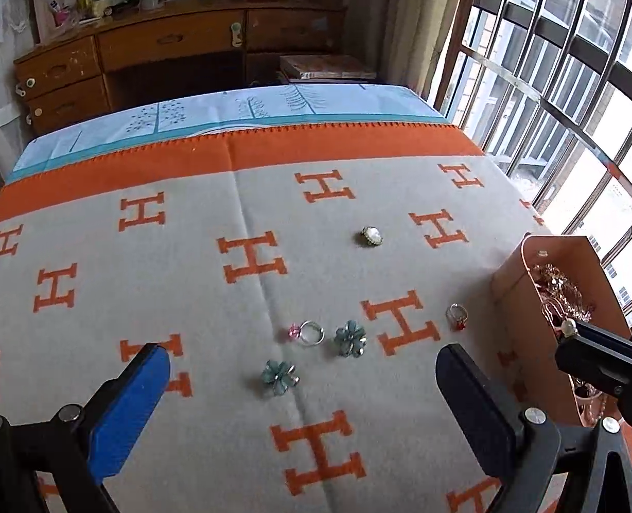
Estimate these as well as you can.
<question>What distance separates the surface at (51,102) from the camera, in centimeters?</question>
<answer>About 71.8 centimeters</answer>
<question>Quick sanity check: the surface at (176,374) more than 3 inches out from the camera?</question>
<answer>Yes</answer>
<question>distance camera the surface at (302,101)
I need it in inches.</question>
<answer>About 16.4 inches</answer>
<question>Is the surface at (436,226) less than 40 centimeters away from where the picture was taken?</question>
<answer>Yes</answer>
